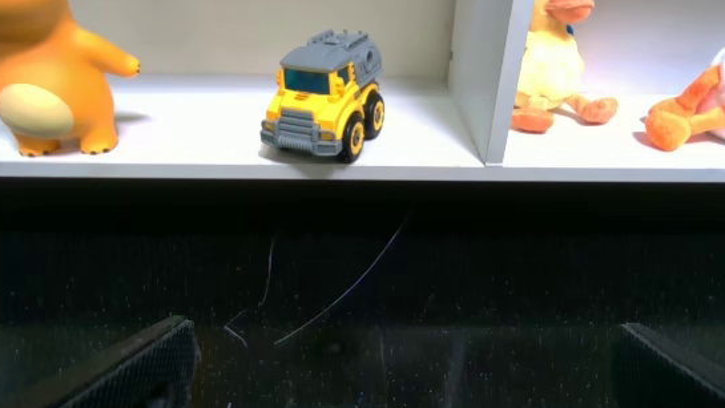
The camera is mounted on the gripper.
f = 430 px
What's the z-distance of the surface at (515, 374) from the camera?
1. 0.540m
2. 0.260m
2
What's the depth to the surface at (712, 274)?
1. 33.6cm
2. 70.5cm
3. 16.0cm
1
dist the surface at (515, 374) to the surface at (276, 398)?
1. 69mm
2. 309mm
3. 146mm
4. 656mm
3
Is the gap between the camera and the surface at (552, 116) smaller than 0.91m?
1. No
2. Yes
2
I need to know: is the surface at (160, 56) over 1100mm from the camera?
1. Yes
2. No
2
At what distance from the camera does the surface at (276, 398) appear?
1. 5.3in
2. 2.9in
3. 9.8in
3
